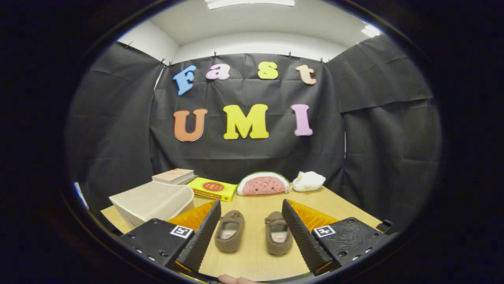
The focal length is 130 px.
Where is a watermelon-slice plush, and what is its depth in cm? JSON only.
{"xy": [263, 184], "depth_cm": 65.7}
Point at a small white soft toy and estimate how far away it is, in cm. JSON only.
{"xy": [309, 181], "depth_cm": 64.2}
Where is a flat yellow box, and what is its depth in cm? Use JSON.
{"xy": [213, 189], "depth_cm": 62.5}
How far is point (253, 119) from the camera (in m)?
1.01
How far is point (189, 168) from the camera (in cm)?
95.9
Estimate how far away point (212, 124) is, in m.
1.01
